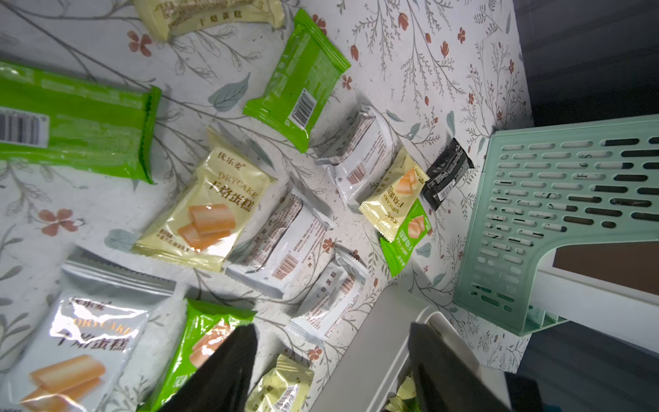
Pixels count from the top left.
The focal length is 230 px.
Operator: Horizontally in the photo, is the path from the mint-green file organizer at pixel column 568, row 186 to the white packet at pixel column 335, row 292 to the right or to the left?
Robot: left
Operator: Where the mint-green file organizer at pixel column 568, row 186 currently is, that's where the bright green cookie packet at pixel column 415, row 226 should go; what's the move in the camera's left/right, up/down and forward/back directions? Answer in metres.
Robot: 0.193 m right, 0.045 m up, 0.013 m forward
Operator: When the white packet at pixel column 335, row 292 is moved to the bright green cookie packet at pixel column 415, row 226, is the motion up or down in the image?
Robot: up
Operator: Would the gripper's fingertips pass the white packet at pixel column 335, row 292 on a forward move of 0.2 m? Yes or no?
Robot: yes
